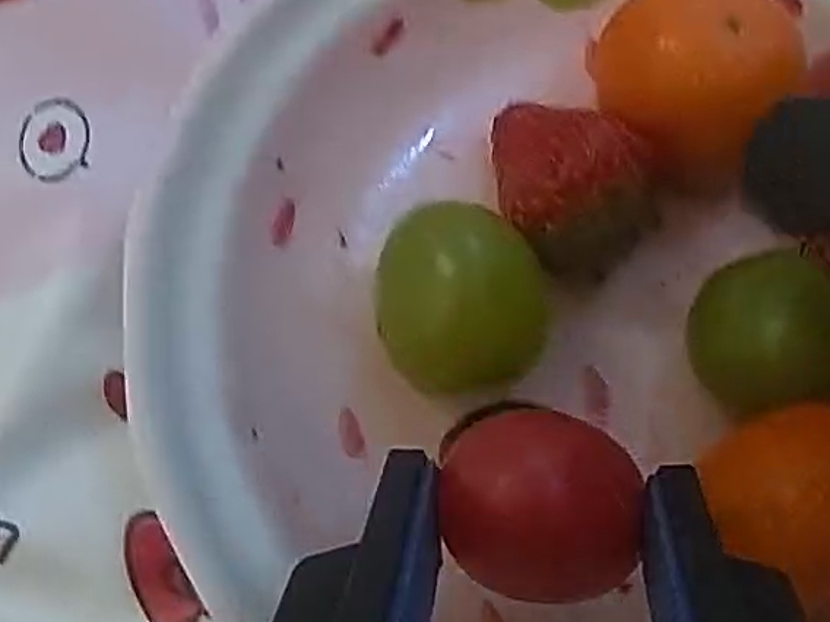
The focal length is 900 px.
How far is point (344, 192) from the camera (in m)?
0.170
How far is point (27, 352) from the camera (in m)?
0.141
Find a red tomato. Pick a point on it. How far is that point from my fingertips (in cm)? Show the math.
Where the fingertips would meet: at (533, 494), depth ≈ 13.1 cm
Red tomato: at (541, 505), depth ≈ 11.5 cm
Ahead = object depth - fingertip depth = 11.5 - 13.1 = -1.6 cm
Right of the fingertips ≈ 0.1 cm
Down from the fingertips ≈ -0.3 cm
Distance = √(ahead² + right² + down²) = √((-1.6)² + 0.1² + (-0.3)²) = 1.6 cm
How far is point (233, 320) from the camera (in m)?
0.147
